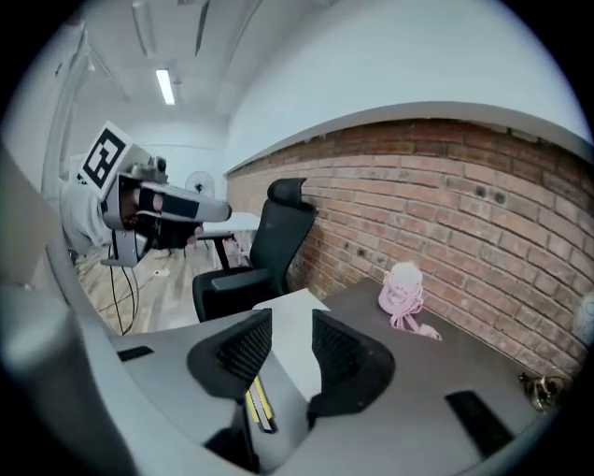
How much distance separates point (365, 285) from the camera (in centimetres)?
51.6

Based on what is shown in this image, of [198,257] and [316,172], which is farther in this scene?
[198,257]

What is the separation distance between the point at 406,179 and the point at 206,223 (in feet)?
4.150

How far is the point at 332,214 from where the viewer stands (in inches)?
29.41

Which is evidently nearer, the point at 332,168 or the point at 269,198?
the point at 332,168

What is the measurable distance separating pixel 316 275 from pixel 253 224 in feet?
2.283

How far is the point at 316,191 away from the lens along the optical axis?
2.762 ft

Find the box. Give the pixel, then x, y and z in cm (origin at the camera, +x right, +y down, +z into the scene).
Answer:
[283, 313], at (-2.6, 14.7, 25.3)

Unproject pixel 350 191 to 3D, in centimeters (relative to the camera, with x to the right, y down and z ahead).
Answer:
(26.3, -22.9, 64.9)

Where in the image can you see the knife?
[257, 403]

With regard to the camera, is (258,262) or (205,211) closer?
(205,211)

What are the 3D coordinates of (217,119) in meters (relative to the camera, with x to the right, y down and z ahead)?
(-2.030, -3.059, 2.691)

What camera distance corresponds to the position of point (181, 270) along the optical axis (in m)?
1.489

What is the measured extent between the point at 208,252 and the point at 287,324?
2317 mm

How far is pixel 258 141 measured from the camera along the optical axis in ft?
4.060

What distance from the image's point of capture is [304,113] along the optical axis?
667 millimetres

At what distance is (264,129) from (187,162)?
296.6cm

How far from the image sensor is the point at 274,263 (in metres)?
0.825

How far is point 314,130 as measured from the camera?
670mm
